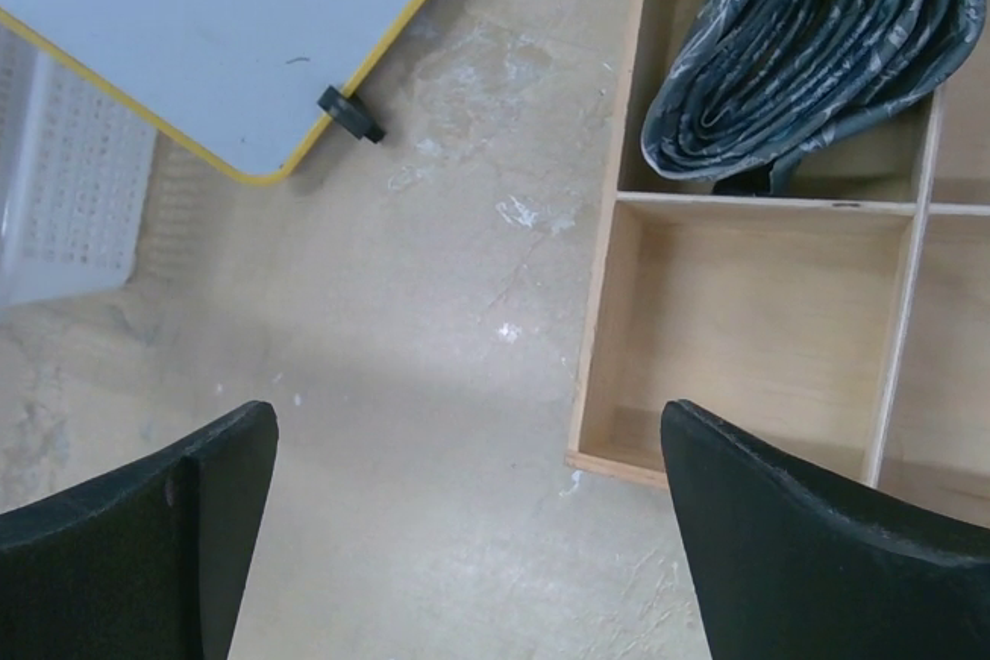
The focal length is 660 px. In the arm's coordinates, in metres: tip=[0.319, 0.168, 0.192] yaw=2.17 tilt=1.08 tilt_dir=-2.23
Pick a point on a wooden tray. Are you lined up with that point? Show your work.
Wooden tray: at (870, 316)
Where the gripper would land, going straight down: (666, 412)
Gap right in the picture ≈ 0.084 m
Gap up in the picture ≈ 0.037 m
Picture right, in the arm's axes = (cos(yaw), sin(yaw)) = (cos(2.17), sin(2.17)) = (-0.564, 0.826)
Picture up, in the arm's axes = (-sin(yaw), cos(yaw)) = (-0.826, -0.564)
Move = gap right · picture right + gap up · picture up = 0.084 · (-0.564, 0.826) + 0.037 · (-0.826, -0.564) = (-0.078, 0.049) m
Goal = tip + move = (0.319, 0.168) + (-0.078, 0.049) = (0.241, 0.217) m
Length of the move = √((-0.078)² + 0.049²) = 0.092 m
Lined up (within 0.02 m)? 0.092 ≥ 0.02, so no
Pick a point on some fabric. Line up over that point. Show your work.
Fabric: at (817, 50)
Where the gripper would land, going straight down: (666, 412)
Gap right in the picture ≈ 0.072 m
Gap up in the picture ≈ 0.128 m
Picture right, in the arm's axes = (cos(yaw), sin(yaw)) = (cos(2.17), sin(2.17)) = (-0.564, 0.826)
Picture up, in the arm's axes = (-sin(yaw), cos(yaw)) = (-0.826, -0.564)
Move = gap right · picture right + gap up · picture up = 0.072 · (-0.564, 0.826) + 0.128 · (-0.826, -0.564) = (-0.146, -0.013) m
Goal = tip + move = (0.319, 0.168) + (-0.146, -0.013) = (0.173, 0.155) m
Length of the move = √((-0.146)² + (-0.013)²) = 0.147 m
Lined up to begin with (within 0.02 m)? 0.147 ≥ 0.02, so no
